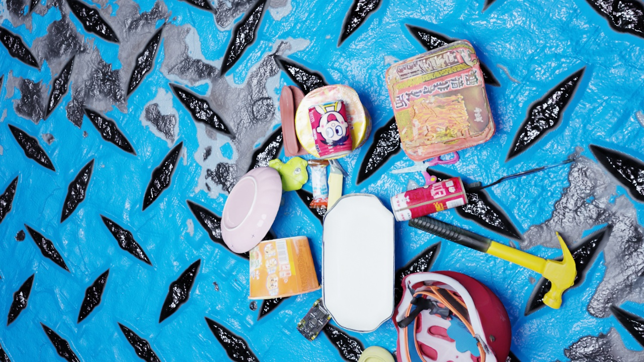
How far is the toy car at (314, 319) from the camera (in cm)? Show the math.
Edge pixels: (321, 298), (297, 329)
Physical span parallel to the image plane ≈ 8.3 cm
Span in the image = √((321 − 297)² + (329 − 298)²) = 39 px
Focal length ≈ 460 px
Depth = focal length × physical span ÷ span in the image = 460 × 8.3 ÷ 39 = 97.9 cm
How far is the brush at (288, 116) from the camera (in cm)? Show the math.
Edge pixels: (290, 85), (295, 155)
Physical span parallel to the image plane ≈ 14.5 cm
Span in the image = √((295 − 290)² + (155 − 85)²) = 70 px
Depth = focal length × physical span ÷ span in the image = 460 × 14.5 ÷ 70 = 95.3 cm
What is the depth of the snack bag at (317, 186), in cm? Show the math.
Edge pixels: (318, 159), (318, 208)
Physical span parallel to the image plane ≈ 10.2 cm
Span in the image = 208 − 159 = 49 px
Depth = focal length × physical span ÷ span in the image = 460 × 10.2 ÷ 49 = 95.8 cm
